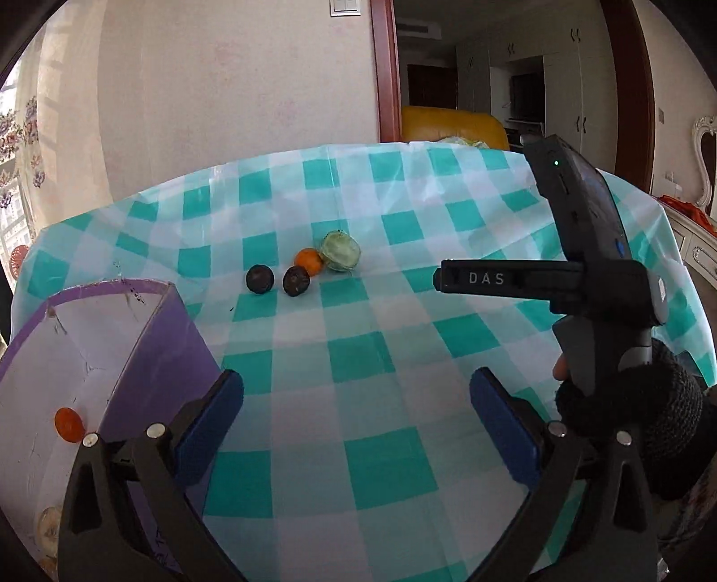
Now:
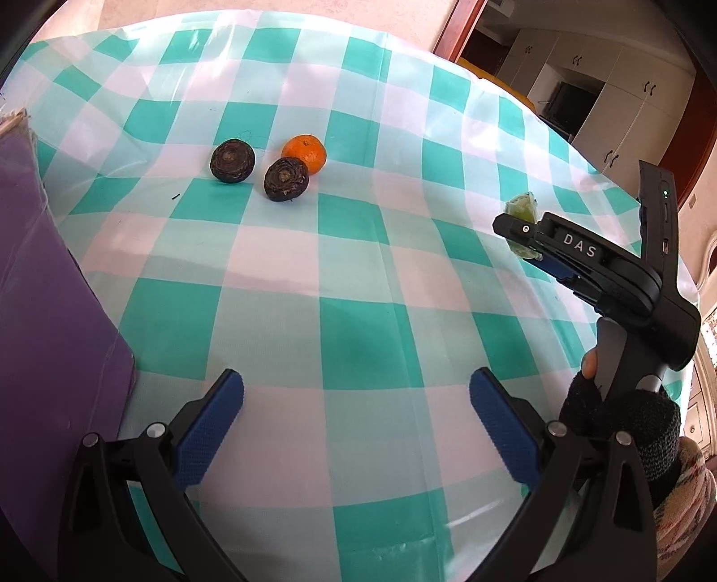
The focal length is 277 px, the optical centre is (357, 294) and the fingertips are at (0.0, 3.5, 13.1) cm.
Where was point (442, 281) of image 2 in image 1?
[407, 309]
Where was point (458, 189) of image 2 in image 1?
[419, 240]
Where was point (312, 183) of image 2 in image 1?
[313, 278]
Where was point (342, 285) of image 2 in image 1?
[340, 331]
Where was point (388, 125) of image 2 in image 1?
[352, 217]
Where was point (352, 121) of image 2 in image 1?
[326, 225]
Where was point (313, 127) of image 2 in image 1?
[304, 239]
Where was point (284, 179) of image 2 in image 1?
[294, 281]
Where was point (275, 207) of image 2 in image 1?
[294, 299]
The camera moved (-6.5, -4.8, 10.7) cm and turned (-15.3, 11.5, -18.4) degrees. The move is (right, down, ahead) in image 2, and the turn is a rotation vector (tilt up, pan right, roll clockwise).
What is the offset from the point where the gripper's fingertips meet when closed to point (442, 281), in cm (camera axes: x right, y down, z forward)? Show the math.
Same point in image 1: (407, 309)
Lens distortion: small
Without the rotation = (407, 309) rotated by (15.3, -11.5, 18.4) degrees = (356, 242)
Shift in x = 356 - 442 = -86 px
Pixels from centre = 356 - 357 = -1 px
Depth = (focal length * move right - pixels from centre * move ahead) / shift = (277 * (-6.5) - (-1) * 10.7) / (-86) = (-1800.5 - (-10.7)) / (-86) = -1789.8 / (-86) = 20.8 cm
Right of the camera ~ 6.6 cm
Down from the camera ~ -1.0 cm
Offset = (right, down, depth) - fingertips = (6.6, -1.0, 20.8) - (0.0, 3.5, 13.1) = (6.6, -4.5, 7.7) cm
If I closed now, would that point be between the fingertips? no
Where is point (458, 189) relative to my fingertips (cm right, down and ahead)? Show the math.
Same point in image 1: (419, 240)
Lens distortion: too large to triangulate
Depth ~ 29.6 cm
Right of the camera ~ 12.0 cm
Down from the camera ~ -12.6 cm
Offset = (right, down, depth) - fingertips = (12.0, -12.6, 29.6) - (0.0, 3.5, 13.1) = (12.0, -16.1, 16.5) cm
If I closed now, would that point be between the fingertips? no
